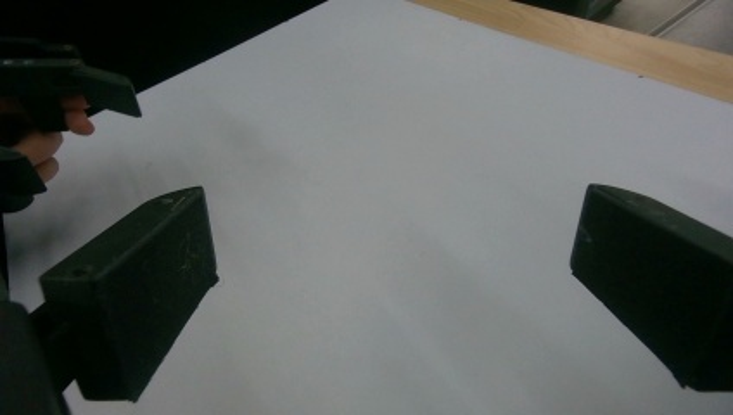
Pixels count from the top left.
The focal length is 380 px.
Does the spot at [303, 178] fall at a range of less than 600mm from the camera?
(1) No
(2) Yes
(2) Yes

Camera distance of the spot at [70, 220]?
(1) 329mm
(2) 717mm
(1) 329mm

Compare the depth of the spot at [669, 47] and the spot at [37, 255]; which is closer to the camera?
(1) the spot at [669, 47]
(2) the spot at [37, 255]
(2) the spot at [37, 255]

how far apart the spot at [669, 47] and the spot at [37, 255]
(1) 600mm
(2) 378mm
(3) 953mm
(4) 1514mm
(1) 600mm

